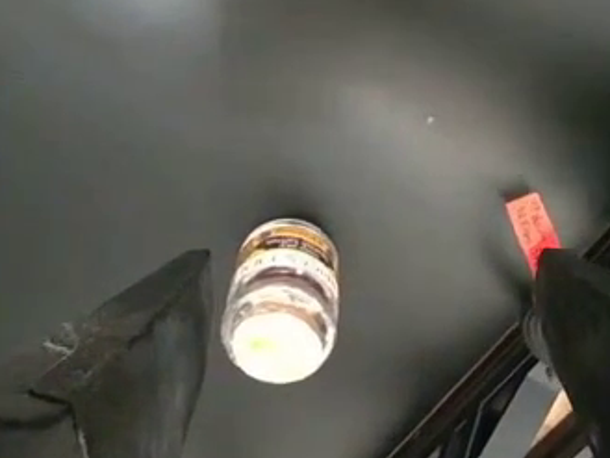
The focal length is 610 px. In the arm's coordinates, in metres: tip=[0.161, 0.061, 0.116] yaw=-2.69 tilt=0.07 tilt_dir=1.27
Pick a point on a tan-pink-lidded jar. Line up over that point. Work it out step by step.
Tan-pink-lidded jar: pixel (280, 299)
Going straight down, the gripper lands at: (378, 92)
Offset right in the image ~ -0.031 m
Offset up in the image ~ -0.056 m
Image right, in the arm's axes = (cos(yaw), sin(yaw)) = (cos(-2.69), sin(-2.69)) = (-0.900, -0.436)
Image up, in the arm's axes = (-sin(yaw), cos(yaw)) = (0.436, -0.900)
Move = offset right * image right + offset up * image up = -0.031 * (-0.900, -0.436) + (-0.056) * (0.436, -0.900) = (0.003, 0.064) m
New position = tip + move = (0.161, 0.061) + (0.003, 0.064) = (0.164, 0.125) m
Length of the move = sqrt(0.003**2 + 0.064**2) = 0.064 m
Lined up before moving (within 0.02 m)? 0.064 >= 0.02, so no
